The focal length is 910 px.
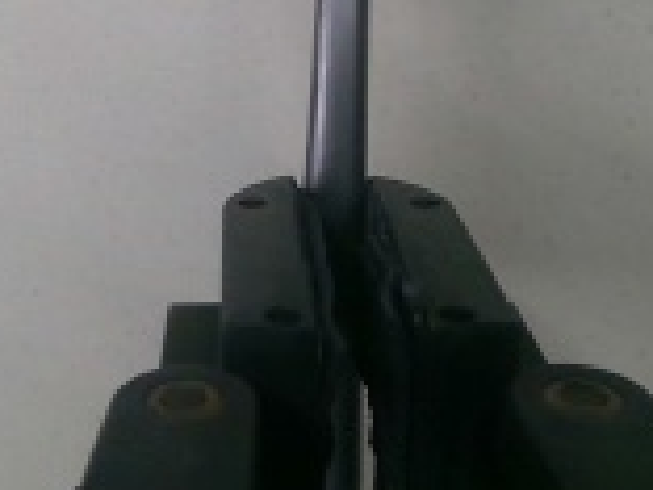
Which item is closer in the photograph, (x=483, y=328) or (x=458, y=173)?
(x=483, y=328)

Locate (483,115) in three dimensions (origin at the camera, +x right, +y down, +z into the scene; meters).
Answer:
(0.022, -0.018, 0.129)

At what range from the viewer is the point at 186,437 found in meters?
0.067

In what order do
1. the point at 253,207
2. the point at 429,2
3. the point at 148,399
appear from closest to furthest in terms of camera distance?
the point at 148,399 → the point at 253,207 → the point at 429,2

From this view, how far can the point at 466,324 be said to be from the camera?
0.076m

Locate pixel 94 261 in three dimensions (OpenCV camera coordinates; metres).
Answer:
(-0.039, 0.003, 0.151)

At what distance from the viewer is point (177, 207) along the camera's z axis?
145 millimetres

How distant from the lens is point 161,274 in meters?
0.149

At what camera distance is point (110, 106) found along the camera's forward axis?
0.143 meters

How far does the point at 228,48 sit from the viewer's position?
136mm

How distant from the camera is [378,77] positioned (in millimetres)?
131

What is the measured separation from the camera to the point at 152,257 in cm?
14.8

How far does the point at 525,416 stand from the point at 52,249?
0.103 meters

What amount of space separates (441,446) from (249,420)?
1.9 centimetres

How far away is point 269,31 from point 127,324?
0.181ft

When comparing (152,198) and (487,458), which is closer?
(487,458)

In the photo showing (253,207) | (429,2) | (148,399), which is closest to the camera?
(148,399)

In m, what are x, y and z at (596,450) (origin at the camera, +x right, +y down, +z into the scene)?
(0.019, 0.015, 0.068)

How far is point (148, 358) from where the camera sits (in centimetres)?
15.3

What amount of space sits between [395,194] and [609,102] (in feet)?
0.144

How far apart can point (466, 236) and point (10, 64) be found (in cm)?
9.2

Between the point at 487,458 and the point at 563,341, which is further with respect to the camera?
the point at 563,341

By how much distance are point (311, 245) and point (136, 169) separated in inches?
2.49
